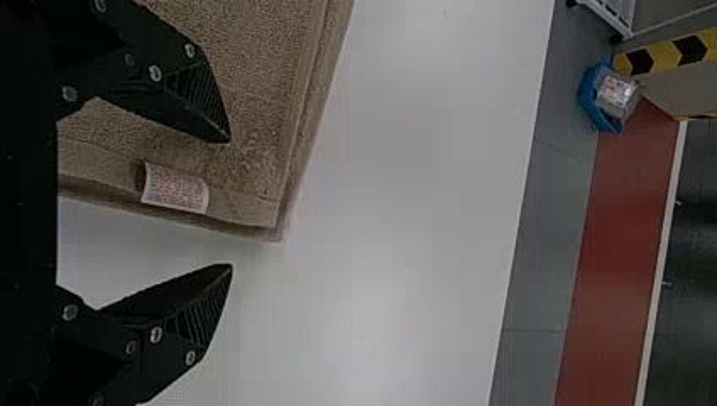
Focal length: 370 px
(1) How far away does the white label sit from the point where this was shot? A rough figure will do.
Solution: 16 centimetres
